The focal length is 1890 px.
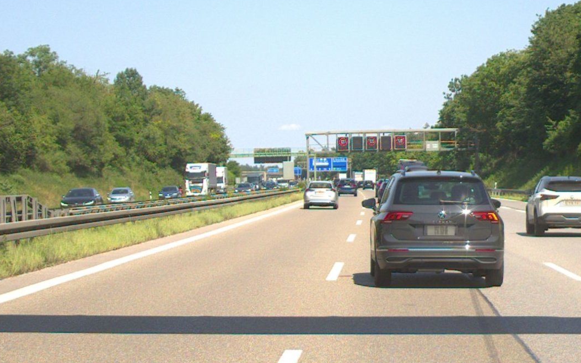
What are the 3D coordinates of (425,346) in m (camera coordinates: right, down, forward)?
(1.22, 1.49, 17.13)

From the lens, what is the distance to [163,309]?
71.3 ft

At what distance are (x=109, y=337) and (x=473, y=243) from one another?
7482 millimetres

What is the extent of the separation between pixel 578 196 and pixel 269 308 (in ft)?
89.7

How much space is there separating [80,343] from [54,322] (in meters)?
2.41

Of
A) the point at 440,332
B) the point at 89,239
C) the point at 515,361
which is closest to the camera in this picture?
the point at 515,361

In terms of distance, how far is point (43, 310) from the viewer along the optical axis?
70.1 ft

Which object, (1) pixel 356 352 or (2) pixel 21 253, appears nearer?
(1) pixel 356 352

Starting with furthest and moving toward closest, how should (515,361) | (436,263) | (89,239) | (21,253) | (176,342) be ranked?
(89,239) → (21,253) → (436,263) → (176,342) → (515,361)

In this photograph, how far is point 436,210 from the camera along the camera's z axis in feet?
79.4

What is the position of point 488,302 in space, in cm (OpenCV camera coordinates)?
(243, 148, 2317)

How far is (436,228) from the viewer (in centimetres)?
2431

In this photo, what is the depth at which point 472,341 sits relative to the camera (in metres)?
17.5

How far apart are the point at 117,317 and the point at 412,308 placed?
3558 mm

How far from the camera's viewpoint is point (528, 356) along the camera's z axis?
1613cm

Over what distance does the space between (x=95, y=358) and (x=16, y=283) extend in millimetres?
10483

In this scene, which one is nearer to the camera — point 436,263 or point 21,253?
point 436,263

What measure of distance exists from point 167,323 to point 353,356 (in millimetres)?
3957

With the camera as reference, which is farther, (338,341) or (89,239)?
(89,239)

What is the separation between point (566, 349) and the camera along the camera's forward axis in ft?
54.9

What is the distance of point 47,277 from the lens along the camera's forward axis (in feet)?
91.7

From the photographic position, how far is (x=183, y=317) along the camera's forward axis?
20.7 m

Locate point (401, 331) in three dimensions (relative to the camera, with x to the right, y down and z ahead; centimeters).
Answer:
(110, 149, 1876)
